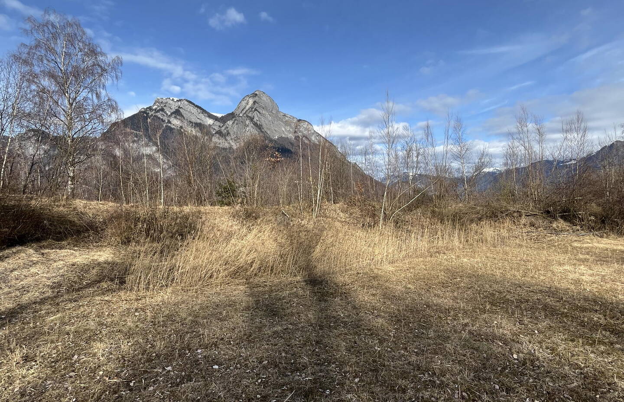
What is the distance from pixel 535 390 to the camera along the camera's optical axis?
2219 mm

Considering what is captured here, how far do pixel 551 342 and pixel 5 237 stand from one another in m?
8.79

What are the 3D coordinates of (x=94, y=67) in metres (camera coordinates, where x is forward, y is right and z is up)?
(13.64, -9.97, 6.12)

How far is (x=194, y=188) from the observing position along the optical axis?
1208 cm

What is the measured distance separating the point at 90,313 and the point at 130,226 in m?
4.06

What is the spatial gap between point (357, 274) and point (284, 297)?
1814mm

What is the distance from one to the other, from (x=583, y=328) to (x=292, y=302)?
339cm

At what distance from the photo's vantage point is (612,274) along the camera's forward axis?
215 inches

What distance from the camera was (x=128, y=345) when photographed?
285 centimetres

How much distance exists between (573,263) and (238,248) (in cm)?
706

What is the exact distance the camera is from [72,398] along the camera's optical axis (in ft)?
6.86

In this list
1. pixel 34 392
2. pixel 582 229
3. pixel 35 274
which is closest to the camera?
pixel 34 392

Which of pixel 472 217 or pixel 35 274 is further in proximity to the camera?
pixel 472 217

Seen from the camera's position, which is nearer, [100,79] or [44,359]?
[44,359]

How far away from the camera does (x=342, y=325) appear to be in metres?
3.40

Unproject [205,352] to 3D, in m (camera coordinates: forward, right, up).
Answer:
(2.74, -0.98, -1.40)

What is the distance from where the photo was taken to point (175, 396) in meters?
2.14

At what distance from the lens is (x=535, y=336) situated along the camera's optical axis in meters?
3.06

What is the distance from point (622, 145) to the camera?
43.9 ft

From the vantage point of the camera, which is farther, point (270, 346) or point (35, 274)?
point (35, 274)

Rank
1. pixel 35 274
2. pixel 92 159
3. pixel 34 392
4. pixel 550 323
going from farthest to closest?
1. pixel 92 159
2. pixel 35 274
3. pixel 550 323
4. pixel 34 392

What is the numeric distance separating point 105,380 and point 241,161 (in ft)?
49.0

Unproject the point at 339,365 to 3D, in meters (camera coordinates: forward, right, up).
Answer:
(2.55, 0.23, -1.42)
